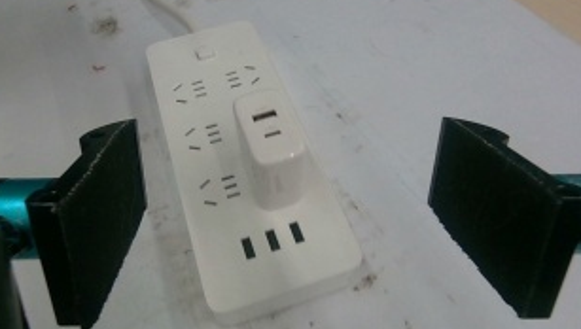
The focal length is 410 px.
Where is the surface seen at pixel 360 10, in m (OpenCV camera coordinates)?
(0.062, -0.140, 0.379)

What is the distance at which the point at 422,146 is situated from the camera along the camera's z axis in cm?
29.6

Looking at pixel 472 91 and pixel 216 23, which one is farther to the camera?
pixel 216 23

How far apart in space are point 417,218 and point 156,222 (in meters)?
0.167

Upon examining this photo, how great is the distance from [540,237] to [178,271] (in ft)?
0.674

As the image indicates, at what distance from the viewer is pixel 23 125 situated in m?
0.307

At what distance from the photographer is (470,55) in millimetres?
346

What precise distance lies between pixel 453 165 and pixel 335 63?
0.247 meters

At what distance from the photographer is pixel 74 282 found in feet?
0.242

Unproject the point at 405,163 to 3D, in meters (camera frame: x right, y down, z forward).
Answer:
(0.078, -0.001, 0.288)

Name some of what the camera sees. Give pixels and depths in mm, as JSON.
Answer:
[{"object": "charger", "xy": [271, 152], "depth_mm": 199}]

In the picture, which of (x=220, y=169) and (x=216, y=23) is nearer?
(x=220, y=169)

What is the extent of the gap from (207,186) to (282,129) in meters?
0.068

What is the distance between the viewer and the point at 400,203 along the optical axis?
10.68 inches

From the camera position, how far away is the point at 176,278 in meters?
0.241

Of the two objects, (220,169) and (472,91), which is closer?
(220,169)

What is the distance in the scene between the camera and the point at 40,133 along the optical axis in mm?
303

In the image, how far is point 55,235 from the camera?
7.0 centimetres
